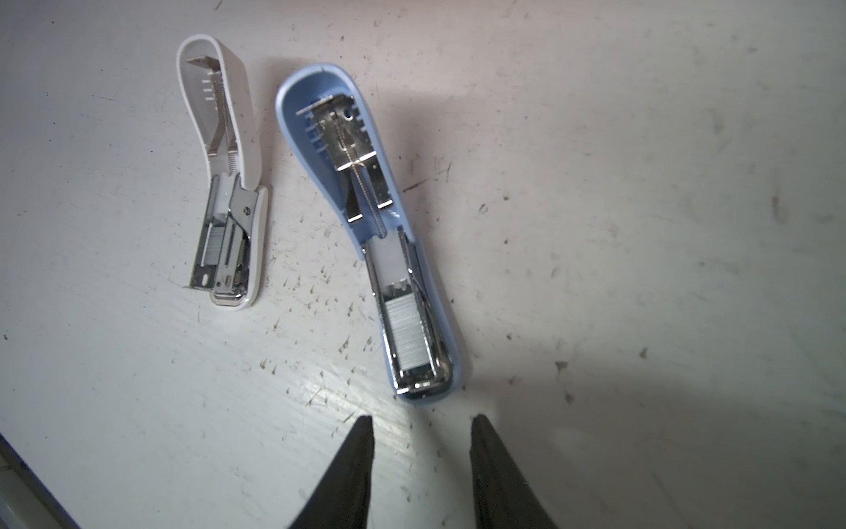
**If a vertical crop line were drawn between the white stapler seen at 229,183 and the blue stapler seen at 380,256, which side, left or right, should you keep to retain the white stapler seen at 229,183?**
left

**After rotating the frame by 180°, which direction from the white stapler seen at 229,183, right or left, would you look to find the blue stapler seen at 380,256?**
left

